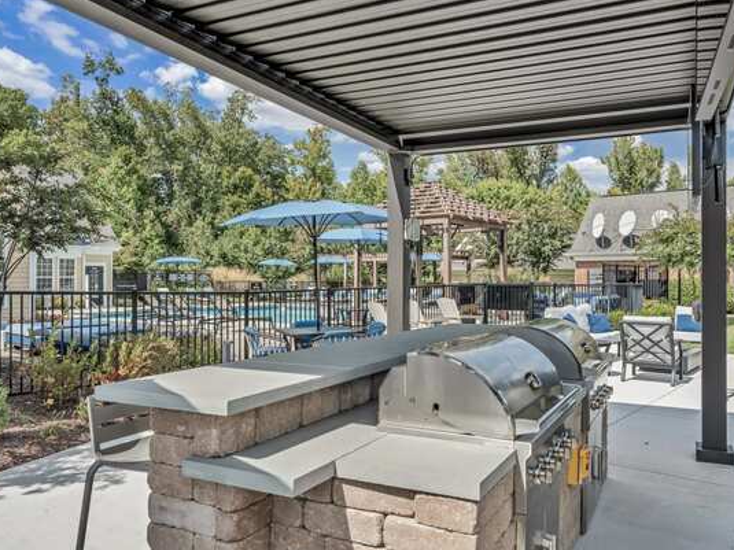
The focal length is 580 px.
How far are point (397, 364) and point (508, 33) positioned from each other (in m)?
1.95

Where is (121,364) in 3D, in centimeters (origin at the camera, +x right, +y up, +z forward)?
(-249, -91, 597)

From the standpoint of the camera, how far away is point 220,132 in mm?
27870

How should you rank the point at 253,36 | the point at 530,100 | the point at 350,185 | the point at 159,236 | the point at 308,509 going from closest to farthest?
the point at 308,509 → the point at 253,36 → the point at 530,100 → the point at 159,236 → the point at 350,185

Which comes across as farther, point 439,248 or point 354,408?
point 439,248

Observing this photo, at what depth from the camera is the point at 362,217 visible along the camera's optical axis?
30.4 ft

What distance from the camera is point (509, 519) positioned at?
1991 mm

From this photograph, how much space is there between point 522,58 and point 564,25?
0.48 metres

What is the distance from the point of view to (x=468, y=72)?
3.83 meters

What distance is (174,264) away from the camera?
2305 cm

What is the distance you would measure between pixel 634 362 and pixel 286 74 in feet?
20.5

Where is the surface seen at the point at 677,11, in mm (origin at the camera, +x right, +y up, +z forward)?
(1588, 1349, 2930)

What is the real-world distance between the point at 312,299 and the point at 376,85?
6.63 metres

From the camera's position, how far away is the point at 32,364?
6208 millimetres

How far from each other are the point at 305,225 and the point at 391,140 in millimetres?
4316

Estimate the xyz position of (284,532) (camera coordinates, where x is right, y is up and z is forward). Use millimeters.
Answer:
(-280, -879, 1988)

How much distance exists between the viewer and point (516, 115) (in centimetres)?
495

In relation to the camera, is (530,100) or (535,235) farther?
(535,235)

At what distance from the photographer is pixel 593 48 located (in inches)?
134

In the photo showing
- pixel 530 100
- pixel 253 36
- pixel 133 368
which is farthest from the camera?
pixel 133 368

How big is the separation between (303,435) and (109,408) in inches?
44.3

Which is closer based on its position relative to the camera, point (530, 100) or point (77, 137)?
point (530, 100)

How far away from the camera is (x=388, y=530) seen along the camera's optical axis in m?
1.81
